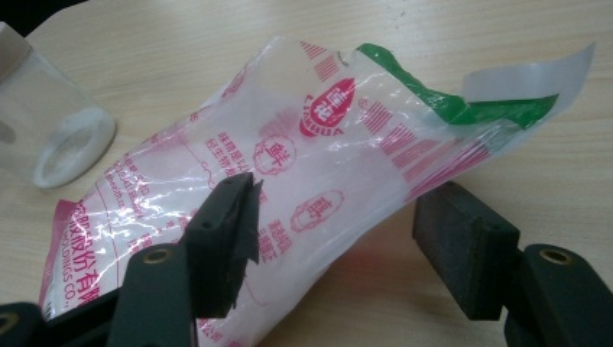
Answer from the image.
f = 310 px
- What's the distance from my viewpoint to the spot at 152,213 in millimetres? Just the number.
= 123
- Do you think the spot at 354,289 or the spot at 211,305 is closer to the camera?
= spot at 211,305
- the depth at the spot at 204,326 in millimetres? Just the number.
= 83
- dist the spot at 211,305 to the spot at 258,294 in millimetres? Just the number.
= 18
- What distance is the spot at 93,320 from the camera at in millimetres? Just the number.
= 62
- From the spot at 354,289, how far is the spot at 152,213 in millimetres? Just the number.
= 87
